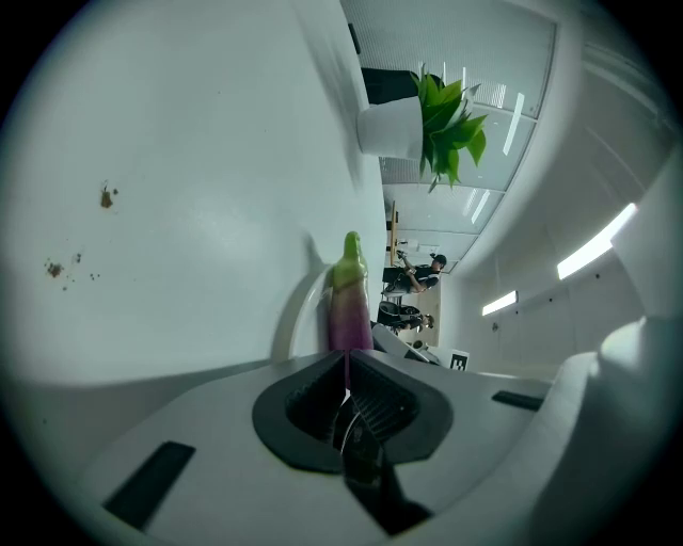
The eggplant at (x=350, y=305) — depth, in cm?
13.3 cm, roughly.
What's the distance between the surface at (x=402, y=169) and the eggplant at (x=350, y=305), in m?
It's about 2.323 m.
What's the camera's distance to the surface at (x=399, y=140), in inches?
The camera is 7.5 in from the surface at (x=399, y=140).
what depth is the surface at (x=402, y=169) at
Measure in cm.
The surface at (x=402, y=169) sits about 183.5 cm away.
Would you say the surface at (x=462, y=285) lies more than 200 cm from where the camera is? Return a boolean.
true
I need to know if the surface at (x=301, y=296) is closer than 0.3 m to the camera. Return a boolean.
true
